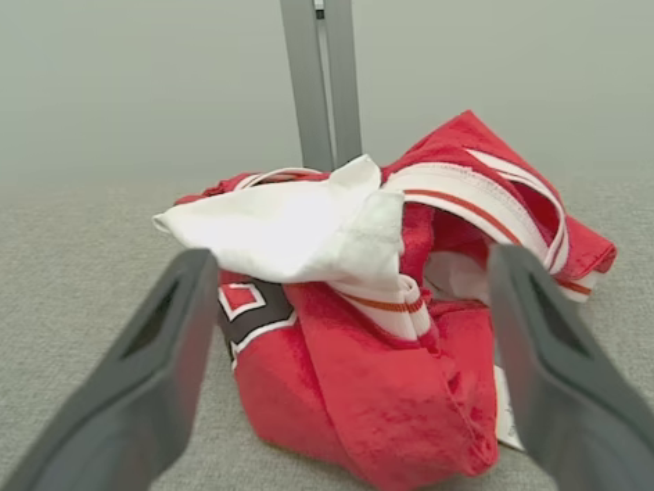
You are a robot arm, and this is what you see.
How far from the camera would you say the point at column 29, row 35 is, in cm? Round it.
83 cm

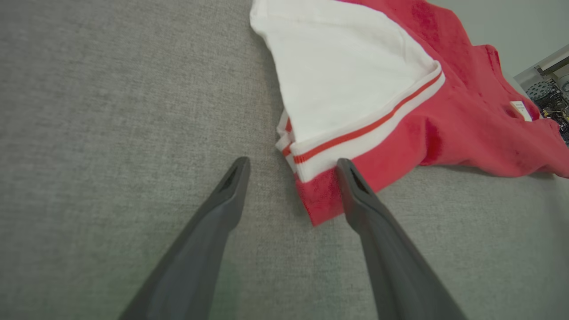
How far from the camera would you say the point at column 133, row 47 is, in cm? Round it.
10 cm

